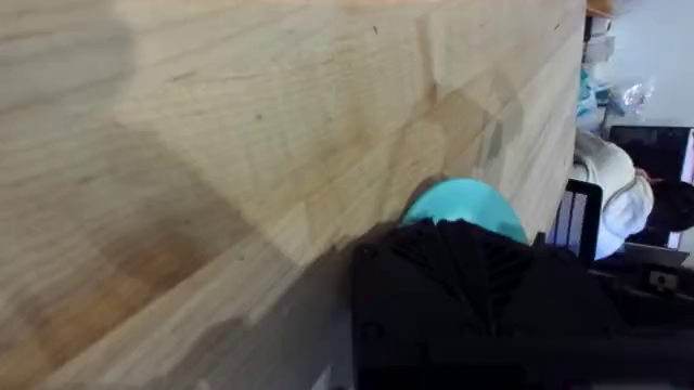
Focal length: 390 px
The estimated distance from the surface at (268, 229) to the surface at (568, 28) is 66.8 cm.
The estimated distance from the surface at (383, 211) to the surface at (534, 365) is 9.8 cm.
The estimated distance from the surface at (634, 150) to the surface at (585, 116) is 35.7 cm.
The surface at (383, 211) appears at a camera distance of 18.8 cm.
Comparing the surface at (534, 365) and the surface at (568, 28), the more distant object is the surface at (568, 28).
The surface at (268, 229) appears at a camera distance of 12.6 cm.
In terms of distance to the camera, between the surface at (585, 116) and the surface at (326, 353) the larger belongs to the surface at (585, 116).
